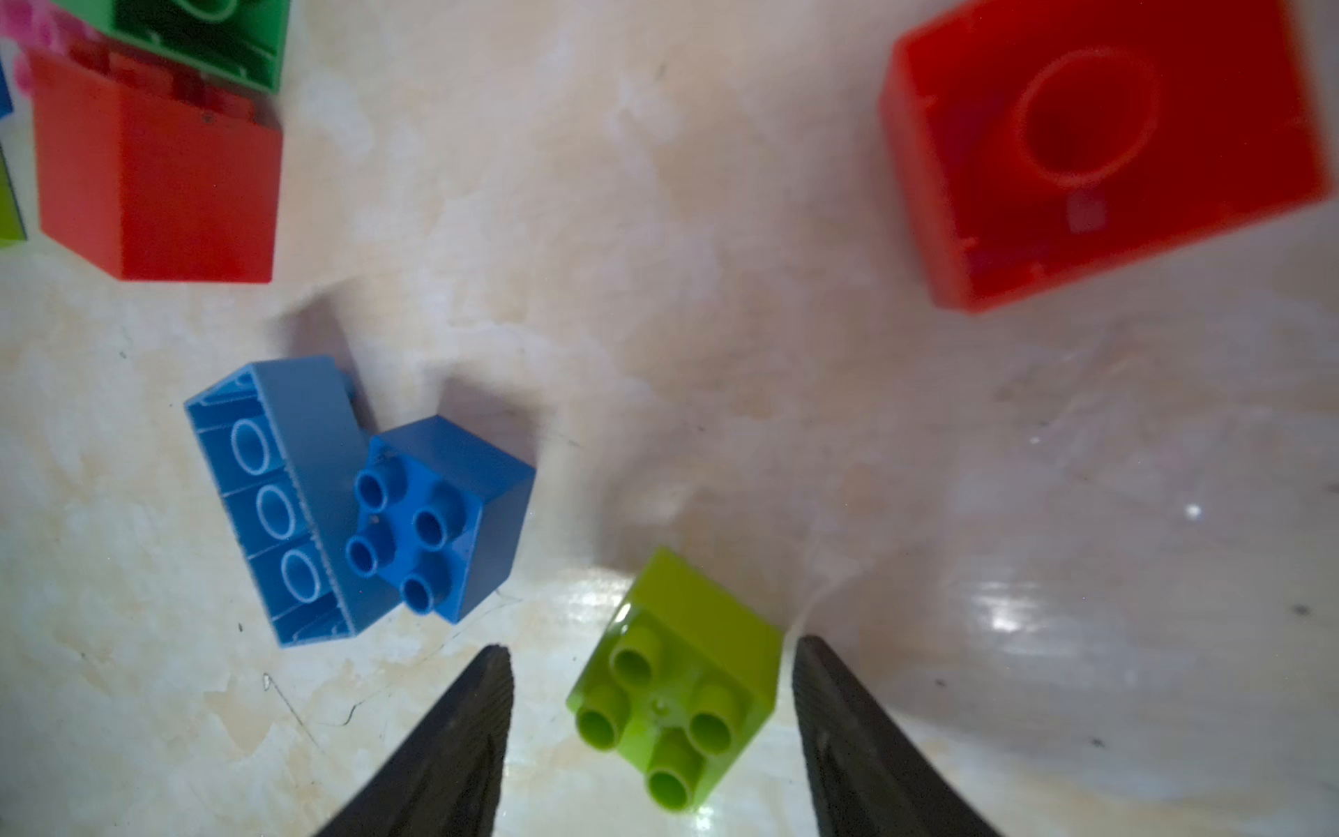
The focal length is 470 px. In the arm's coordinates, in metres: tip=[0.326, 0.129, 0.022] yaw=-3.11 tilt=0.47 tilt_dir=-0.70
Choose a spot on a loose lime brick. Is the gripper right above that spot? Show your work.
Loose lime brick: pixel (678, 681)
Where the gripper would land: (655, 669)
Gap right in the image ≈ 0.006 m
Gap up in the image ≈ 0.003 m
Image right, in the arm's axes = (cos(yaw), sin(yaw)) = (cos(-3.11), sin(-3.11)) = (-1.000, -0.032)
Image up, in the arm's axes = (-sin(yaw), cos(yaw)) = (0.032, -1.000)
Move = gap right · image right + gap up · image up = 0.006 · (-1.000, -0.032) + 0.003 · (0.032, -1.000) = (-0.006, -0.003) m
Goal = tip + move = (0.326, 0.129) + (-0.006, -0.003) = (0.320, 0.126) m
Length of the move = √((-0.006)² + (-0.003)²) = 0.007 m
Lined up (within 0.02 m)? 0.007 < 0.02, so yes
